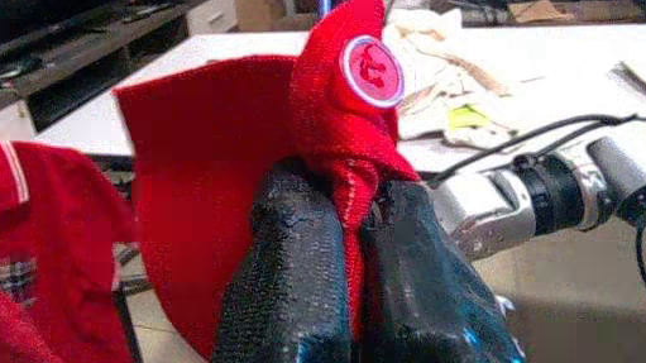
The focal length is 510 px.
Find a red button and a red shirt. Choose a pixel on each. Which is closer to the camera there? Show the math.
Red button: at (371, 67), depth ≈ 7.9 cm
Red shirt: at (38, 223), depth ≈ 66.2 cm
Compare the depths: 7.9 < 66.2
Answer: red button
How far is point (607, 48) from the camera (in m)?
0.986
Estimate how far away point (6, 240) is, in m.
0.646
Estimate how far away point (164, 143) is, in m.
0.118
